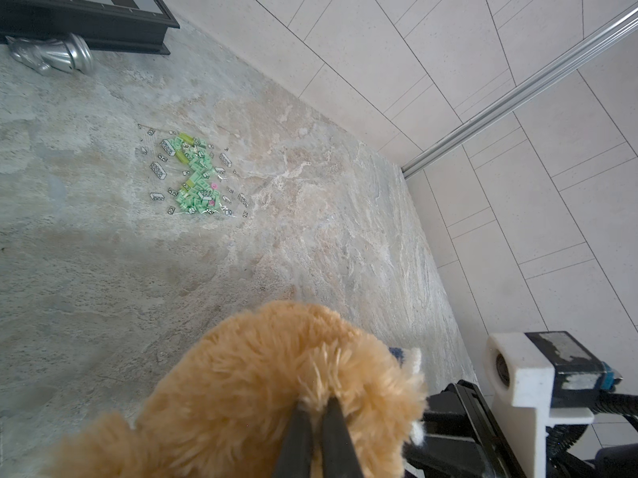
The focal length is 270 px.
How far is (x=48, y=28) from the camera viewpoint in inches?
9.57

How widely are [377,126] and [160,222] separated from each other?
0.616 m

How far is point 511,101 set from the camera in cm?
72.0

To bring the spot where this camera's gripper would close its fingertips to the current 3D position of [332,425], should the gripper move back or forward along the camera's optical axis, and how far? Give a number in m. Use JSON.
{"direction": "back", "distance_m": 0.018}

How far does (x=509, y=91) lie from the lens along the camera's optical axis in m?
0.719

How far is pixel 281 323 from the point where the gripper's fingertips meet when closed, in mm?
31

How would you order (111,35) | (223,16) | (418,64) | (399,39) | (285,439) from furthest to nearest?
1. (418,64)
2. (399,39)
3. (223,16)
4. (111,35)
5. (285,439)

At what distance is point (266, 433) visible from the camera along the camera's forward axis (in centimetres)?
8.0

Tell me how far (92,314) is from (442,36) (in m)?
0.698

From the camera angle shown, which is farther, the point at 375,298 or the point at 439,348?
the point at 439,348

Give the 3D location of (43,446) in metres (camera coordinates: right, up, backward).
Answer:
(-0.164, -0.116, -0.150)

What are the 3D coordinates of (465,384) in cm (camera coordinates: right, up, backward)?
(12.2, -11.3, -21.7)

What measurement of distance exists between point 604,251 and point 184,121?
2.731 feet

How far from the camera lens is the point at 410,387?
0.094 m

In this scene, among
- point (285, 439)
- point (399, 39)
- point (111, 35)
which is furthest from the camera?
point (399, 39)

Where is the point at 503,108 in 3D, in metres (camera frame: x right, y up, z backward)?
(0.487, 0.319, -0.732)

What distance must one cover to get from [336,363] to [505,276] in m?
0.773

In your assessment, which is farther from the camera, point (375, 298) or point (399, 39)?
point (399, 39)

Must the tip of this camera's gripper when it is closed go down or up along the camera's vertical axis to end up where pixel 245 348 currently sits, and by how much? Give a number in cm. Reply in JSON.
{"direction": "up", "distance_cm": 1.9}

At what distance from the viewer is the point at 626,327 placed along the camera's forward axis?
1.789ft

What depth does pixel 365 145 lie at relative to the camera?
724mm

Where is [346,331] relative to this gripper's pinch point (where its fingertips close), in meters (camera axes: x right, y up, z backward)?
(0.013, 0.022, -0.013)

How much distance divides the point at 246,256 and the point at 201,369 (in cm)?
22.2

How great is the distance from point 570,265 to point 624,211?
13.6cm

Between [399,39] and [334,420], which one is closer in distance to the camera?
[334,420]

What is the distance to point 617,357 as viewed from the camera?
0.547 meters

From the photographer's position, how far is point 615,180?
1.928ft
